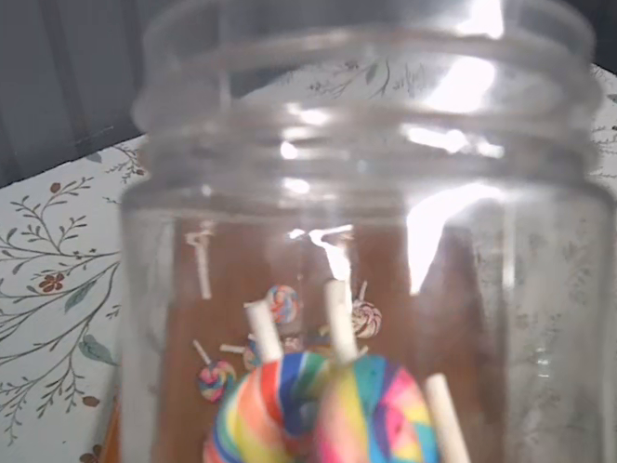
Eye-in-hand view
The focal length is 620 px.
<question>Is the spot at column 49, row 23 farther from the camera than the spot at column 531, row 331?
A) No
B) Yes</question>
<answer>B</answer>
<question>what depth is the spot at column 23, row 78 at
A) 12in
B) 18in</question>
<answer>B</answer>
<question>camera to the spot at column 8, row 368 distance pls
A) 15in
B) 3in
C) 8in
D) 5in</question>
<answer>A</answer>
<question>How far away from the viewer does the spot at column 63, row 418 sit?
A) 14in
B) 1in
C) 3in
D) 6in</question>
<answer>A</answer>
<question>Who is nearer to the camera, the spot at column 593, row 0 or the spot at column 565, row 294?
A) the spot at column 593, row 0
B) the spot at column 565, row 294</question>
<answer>B</answer>
